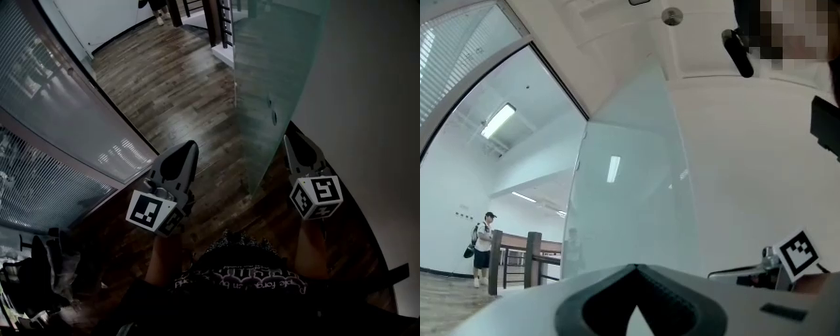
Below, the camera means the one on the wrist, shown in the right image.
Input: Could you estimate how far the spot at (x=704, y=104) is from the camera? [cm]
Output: 161.9 cm
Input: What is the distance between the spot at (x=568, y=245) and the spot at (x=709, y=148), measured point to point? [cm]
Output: 143.8 cm
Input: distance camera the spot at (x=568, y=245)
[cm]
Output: 81.5 cm
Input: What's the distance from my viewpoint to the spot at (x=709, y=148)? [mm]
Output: 1260 mm
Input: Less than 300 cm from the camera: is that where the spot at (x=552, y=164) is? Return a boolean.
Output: true
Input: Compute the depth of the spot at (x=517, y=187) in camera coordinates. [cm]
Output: 239.2 cm
